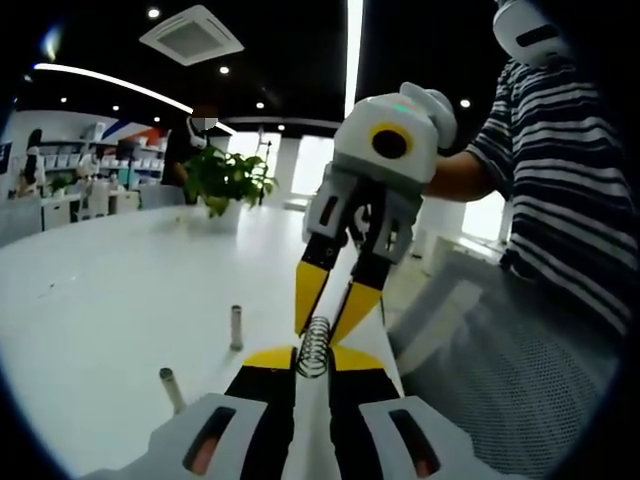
Operator: Looking at this photo, what's the depth of point 315,157? In meters, please. Round it.
Robot: 4.76 metres.
Operator: Tell me which of point 305,402 and point 267,127 sits nearer to the lens.
Robot: Point 305,402.
Operator: Tell me the distance from the viewpoint to point 420,96. In meters, please. Round it.
Robot: 0.11 metres.
Operator: distance from camera to point 397,230? In meters, please. Round it.
Robot: 0.15 metres.
Operator: How far is point 267,127 away from point 315,157? In meters, please. Round it.
Robot: 1.50 metres.
Operator: Looking at this photo, what's the depth of point 259,116? In meters, please. Round it.
Robot: 4.22 metres.
